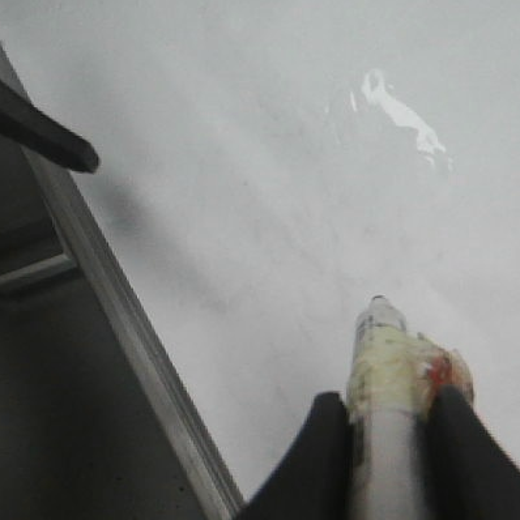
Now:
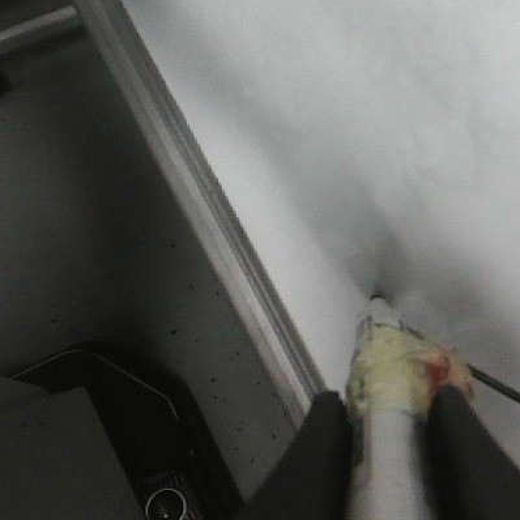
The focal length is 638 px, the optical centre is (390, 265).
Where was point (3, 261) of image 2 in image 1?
out of view
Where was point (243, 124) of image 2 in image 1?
[185, 306]
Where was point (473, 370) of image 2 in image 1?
hidden
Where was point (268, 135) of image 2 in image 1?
[203, 312]
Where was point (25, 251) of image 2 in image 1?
out of view
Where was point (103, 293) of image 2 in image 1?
out of view
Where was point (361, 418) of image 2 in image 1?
on the gripper
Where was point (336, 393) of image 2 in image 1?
on the gripper
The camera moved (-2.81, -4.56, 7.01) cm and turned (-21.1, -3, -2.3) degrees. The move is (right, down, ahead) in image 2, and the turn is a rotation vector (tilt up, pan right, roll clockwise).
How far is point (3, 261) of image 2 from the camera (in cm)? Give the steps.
Same point in image 1: out of view, so can't triangulate
Depth by eye ≈ 109.0 cm
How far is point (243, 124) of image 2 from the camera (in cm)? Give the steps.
Same point in image 1: (185, 306)
Lens distortion: small
With the camera's turn undone = (185, 306) rotated by (21.1, 3, 2.3) degrees = (216, 58)
Disparity in y = 58 - 124 = -66 px
Pixels from centre = 58 - 265 = -207 px
Depth = (focal length · move down - pixels from centre · move ahead) / disparity = (638 · (-4.56) - (-207) · 7.01) / (-66) = (-2909.28 - (-1451.07)) / (-66) = -1458.21 / (-66) = 22.1 cm
